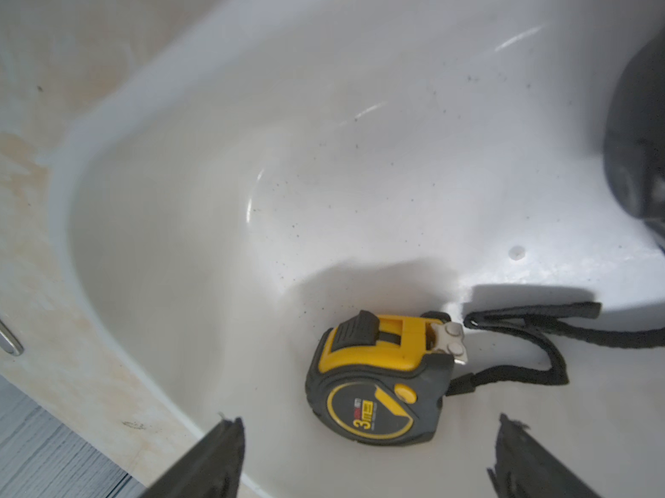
From the wrist camera view, how far is the grey-yellow tape at [375, 386] from the fingertips (m)? Just the number. 0.018
